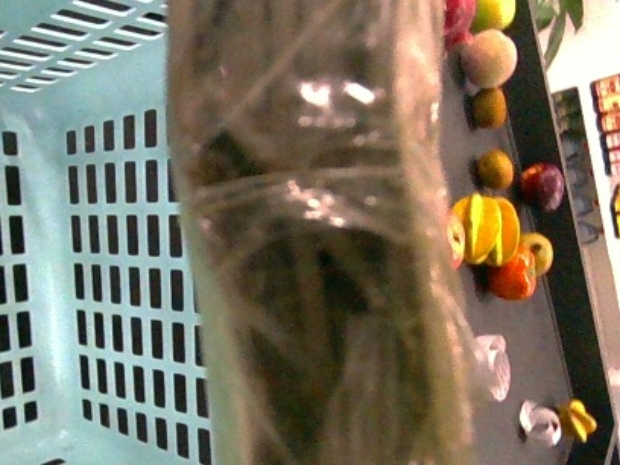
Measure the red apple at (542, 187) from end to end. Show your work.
Actual span ≈ 8.1 cm
Edge pixels: (542, 163), (542, 208)
Apparent span = 208 - 163 = 45 px
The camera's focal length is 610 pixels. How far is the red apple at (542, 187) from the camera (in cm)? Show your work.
Distance = focal length × actual span / apparent span = 610 × 8.1 / 45 = 109.8 cm
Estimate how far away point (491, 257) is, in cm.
92.9
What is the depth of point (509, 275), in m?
0.96
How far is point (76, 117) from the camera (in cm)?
32.6
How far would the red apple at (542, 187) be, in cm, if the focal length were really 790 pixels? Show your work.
Distance = focal length × actual span / apparent span = 790 × 8.1 / 45 = 142.2 cm
